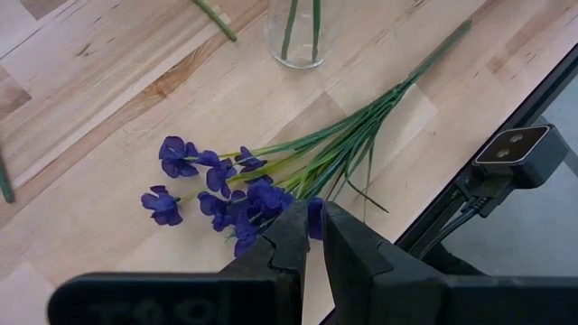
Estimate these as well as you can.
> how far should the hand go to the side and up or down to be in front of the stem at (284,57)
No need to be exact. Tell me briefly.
I'd say 17 mm left and 56 mm up.
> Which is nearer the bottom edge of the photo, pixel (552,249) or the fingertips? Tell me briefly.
Pixel (552,249) is closer to the bottom edge than the fingertips.
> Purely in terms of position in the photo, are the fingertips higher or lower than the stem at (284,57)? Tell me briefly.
In the photo, the fingertips appear lower than the stem at (284,57).
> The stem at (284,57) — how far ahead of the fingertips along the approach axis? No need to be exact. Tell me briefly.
About 163 mm.
